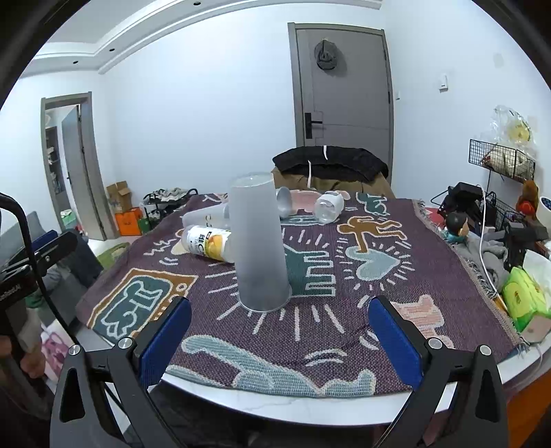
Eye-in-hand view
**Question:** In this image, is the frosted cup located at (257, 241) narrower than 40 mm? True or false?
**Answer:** false

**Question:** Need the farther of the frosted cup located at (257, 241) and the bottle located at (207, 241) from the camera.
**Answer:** bottle

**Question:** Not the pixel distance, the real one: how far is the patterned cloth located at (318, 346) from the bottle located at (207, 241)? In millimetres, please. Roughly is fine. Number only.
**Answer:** 274

